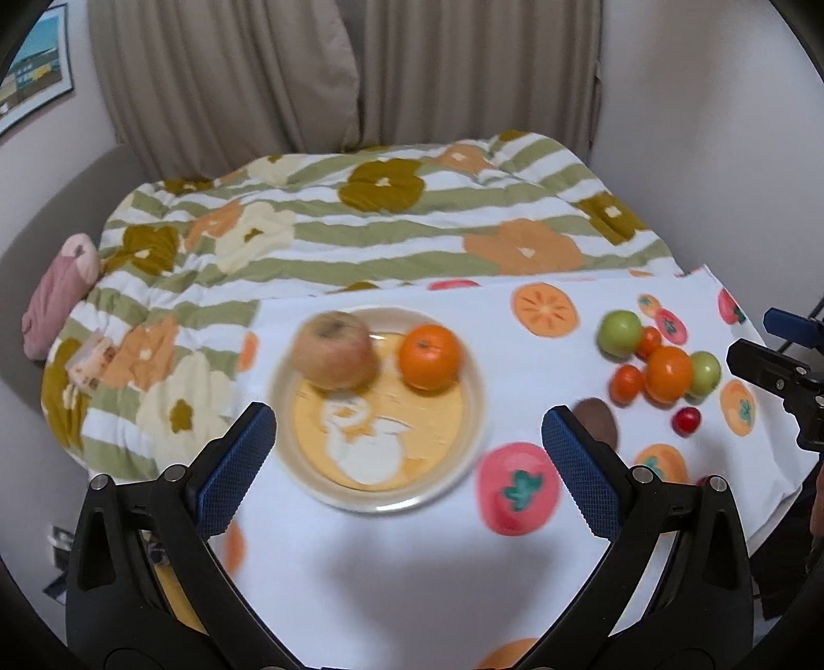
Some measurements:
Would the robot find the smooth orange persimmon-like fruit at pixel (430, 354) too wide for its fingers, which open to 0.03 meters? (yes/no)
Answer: yes
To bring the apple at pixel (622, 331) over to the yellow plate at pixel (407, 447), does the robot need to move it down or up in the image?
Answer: down
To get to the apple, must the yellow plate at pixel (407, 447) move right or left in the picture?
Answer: right
